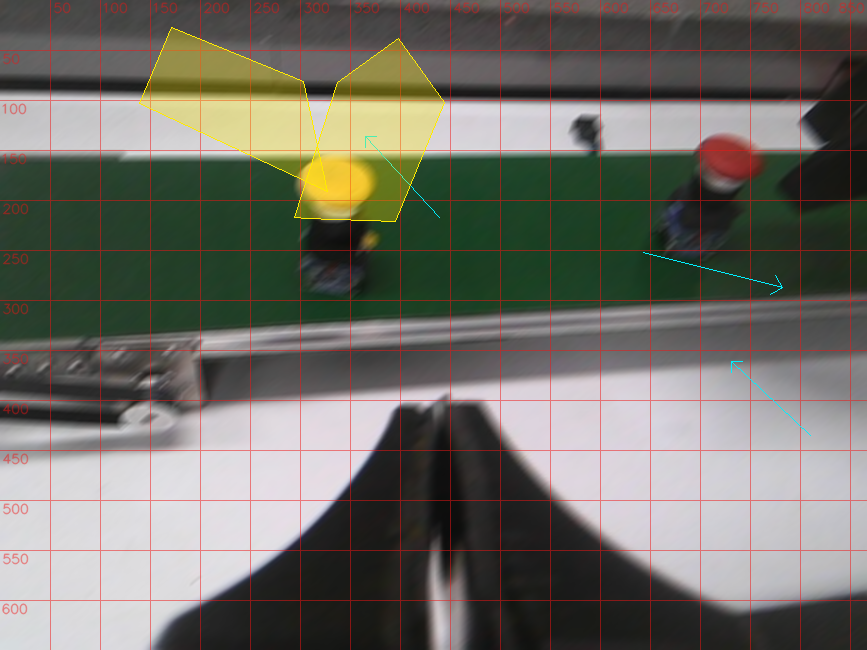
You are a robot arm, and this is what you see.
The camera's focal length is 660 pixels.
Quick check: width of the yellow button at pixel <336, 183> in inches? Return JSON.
{"answer_in": 1.5}
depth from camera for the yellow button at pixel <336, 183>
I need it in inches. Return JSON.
{"answer_in": 13.3}
